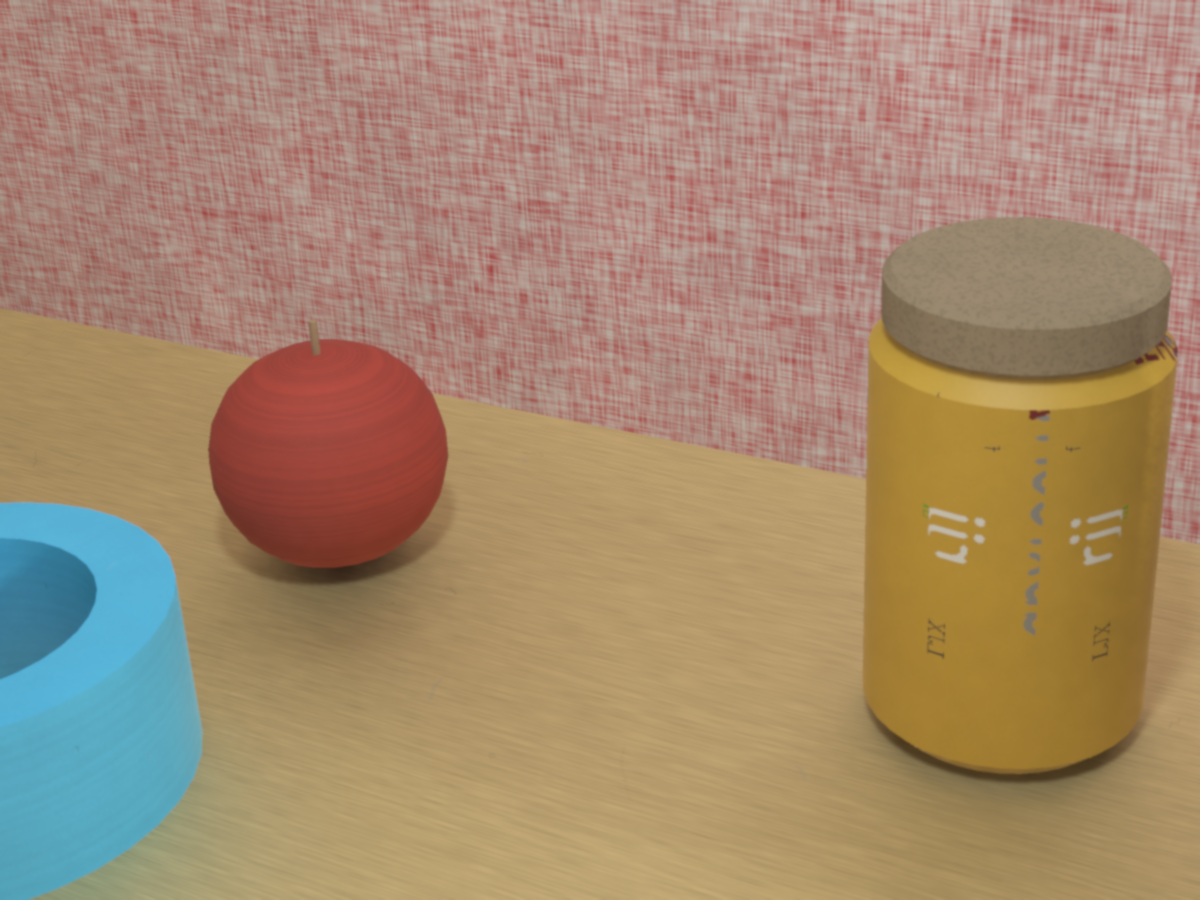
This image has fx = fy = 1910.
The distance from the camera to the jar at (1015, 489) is 431 mm.
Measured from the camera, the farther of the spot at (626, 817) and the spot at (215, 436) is the spot at (215, 436).
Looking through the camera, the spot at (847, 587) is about 555 mm away.
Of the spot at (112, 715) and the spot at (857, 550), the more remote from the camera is the spot at (857, 550).
